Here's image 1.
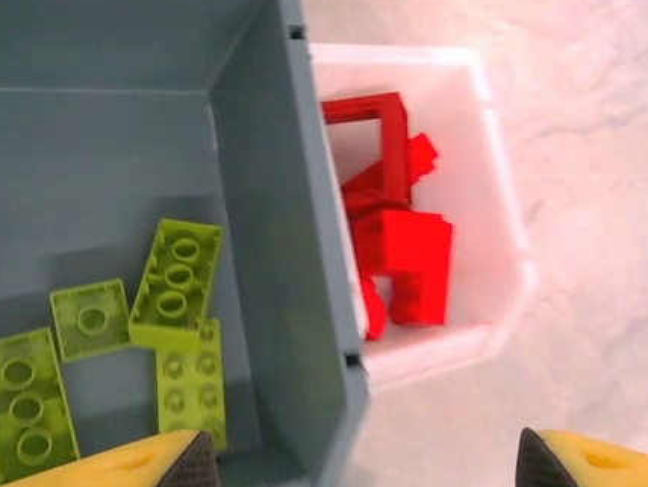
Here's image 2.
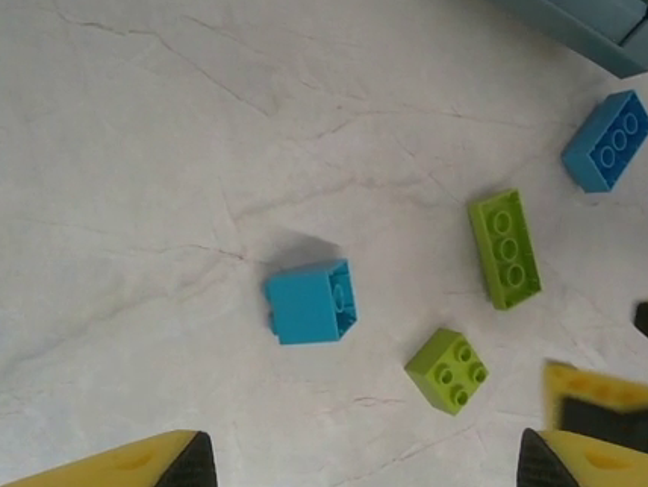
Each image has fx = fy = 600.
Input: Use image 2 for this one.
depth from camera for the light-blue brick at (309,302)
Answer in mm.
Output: 263mm
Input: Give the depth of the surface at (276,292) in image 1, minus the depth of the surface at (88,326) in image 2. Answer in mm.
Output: 41mm
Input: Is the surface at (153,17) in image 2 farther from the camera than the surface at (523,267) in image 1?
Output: no
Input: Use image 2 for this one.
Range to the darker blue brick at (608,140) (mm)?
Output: 358mm
